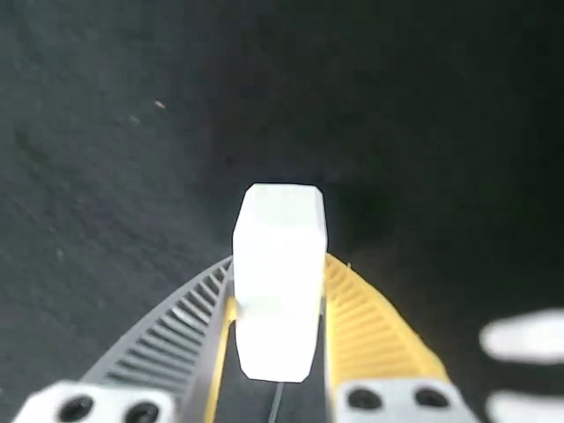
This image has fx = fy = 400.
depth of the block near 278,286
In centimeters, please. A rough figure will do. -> 10 centimeters
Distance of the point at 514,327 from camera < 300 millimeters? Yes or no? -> yes
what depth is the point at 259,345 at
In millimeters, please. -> 115 millimeters
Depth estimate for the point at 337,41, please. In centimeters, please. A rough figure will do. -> 10 centimeters
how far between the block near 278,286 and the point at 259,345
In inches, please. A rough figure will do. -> 1 inch
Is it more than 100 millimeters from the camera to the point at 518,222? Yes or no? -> yes
